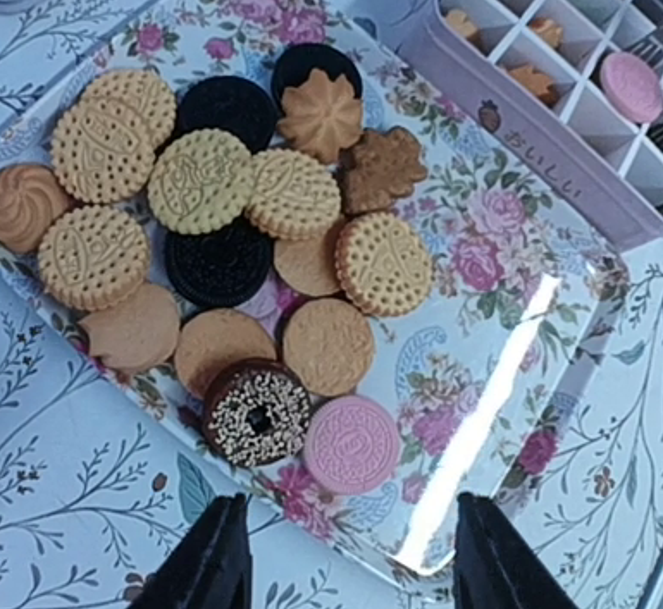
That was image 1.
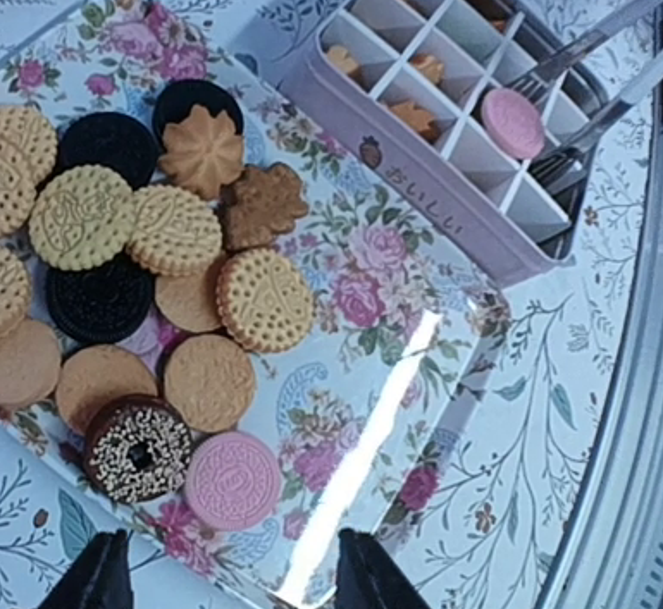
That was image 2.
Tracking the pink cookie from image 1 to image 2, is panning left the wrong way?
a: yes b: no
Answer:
b
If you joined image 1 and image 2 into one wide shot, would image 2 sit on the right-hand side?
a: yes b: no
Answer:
a
